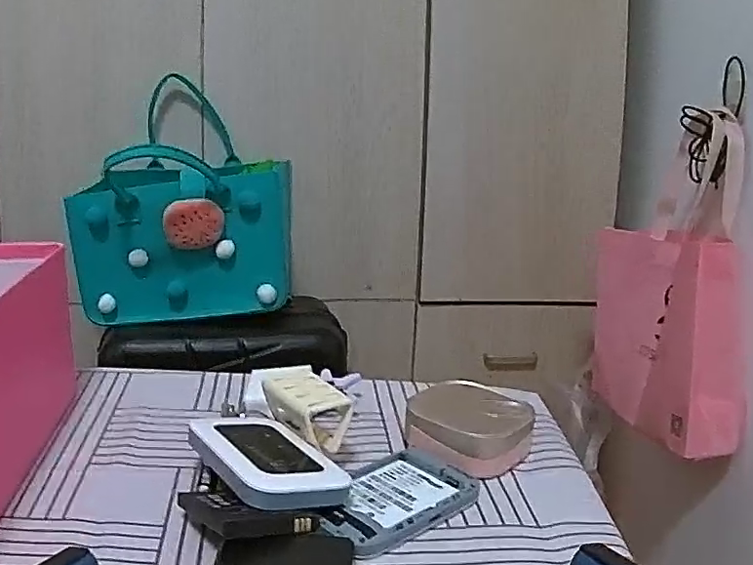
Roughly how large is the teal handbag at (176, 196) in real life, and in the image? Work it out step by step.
Actual size ~ 31.6 cm
Opposite edges: (64, 206), (290, 187)
Size in the image = sqrt((290 - 64)**2 + (206 - 187)**2) = 227 px
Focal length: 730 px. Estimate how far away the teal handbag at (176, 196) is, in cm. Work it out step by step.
Depth = focal length * actual size / size in the image = 730 * 31.6 / 227 = 101.6 cm
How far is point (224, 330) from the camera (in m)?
1.031
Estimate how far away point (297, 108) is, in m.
1.090
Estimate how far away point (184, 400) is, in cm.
50.7
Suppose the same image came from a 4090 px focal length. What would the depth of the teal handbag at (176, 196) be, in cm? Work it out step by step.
Depth = focal length * actual size / size in the image = 4090 * 31.6 / 227 = 569.4 cm
